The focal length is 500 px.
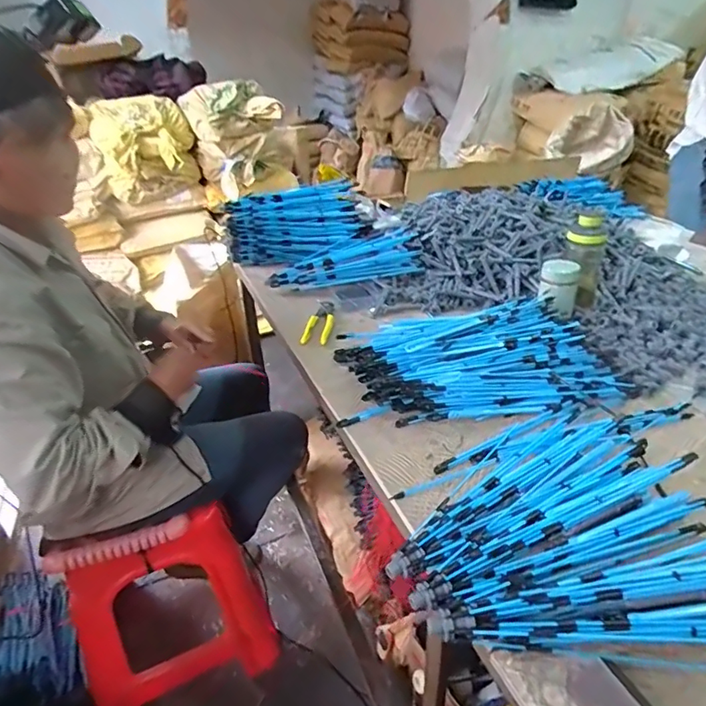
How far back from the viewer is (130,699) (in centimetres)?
96.6

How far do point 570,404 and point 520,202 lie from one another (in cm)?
66.5

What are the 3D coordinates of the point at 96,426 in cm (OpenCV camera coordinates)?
(-35.6, 10.2, 68.9)

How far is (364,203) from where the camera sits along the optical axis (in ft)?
4.550

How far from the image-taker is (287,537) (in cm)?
145.5

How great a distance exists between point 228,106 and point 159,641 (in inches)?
72.38

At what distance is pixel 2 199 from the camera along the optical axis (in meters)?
0.661

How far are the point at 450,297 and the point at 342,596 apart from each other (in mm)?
724

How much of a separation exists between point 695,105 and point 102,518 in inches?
98.24

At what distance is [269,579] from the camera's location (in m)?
1.328

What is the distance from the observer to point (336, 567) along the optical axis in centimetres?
119.4

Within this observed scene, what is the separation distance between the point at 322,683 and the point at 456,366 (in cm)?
83.4

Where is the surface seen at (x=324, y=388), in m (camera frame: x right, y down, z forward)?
(-0.045, 0.057, 0.781)

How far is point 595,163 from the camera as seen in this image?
2.343 metres

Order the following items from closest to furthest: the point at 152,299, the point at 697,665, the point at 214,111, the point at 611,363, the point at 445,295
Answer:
1. the point at 697,665
2. the point at 611,363
3. the point at 445,295
4. the point at 214,111
5. the point at 152,299

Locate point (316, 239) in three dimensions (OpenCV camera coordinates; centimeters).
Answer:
(-9.4, -29.3, 128.3)

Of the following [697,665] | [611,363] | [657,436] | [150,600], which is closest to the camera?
[697,665]

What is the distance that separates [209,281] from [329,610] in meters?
0.924

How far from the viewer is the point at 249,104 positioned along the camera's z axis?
1949 mm

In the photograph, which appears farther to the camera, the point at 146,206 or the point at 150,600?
the point at 146,206

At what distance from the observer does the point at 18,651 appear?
96.4 cm

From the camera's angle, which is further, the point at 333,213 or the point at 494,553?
the point at 333,213

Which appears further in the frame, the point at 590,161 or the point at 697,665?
the point at 590,161
